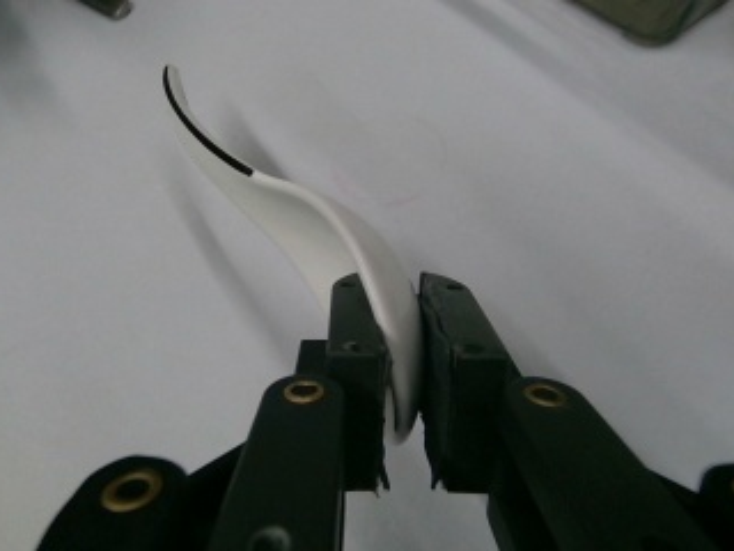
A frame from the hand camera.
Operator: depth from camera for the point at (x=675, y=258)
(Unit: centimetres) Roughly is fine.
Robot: The point at (x=675, y=258) sits about 14 cm away.
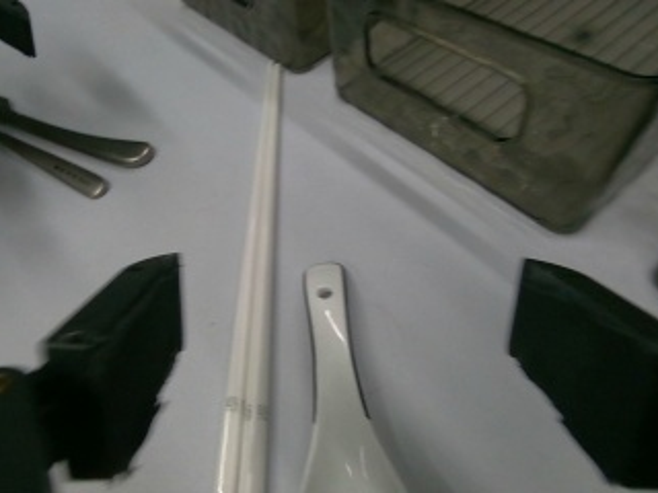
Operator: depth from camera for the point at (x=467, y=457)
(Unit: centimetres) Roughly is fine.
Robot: The point at (x=467, y=457) sits about 15 cm away.
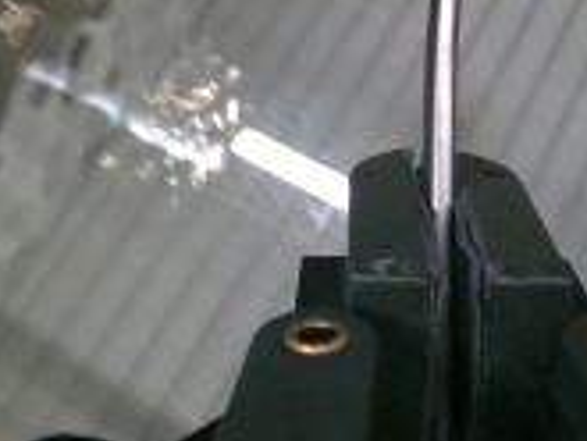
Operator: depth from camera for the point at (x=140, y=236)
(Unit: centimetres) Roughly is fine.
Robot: The point at (x=140, y=236) sits about 19 cm away.
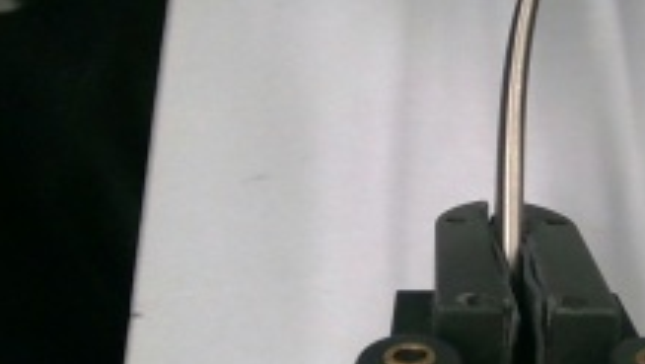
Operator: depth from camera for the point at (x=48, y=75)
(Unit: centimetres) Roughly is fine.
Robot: The point at (x=48, y=75) sits about 28 cm away.
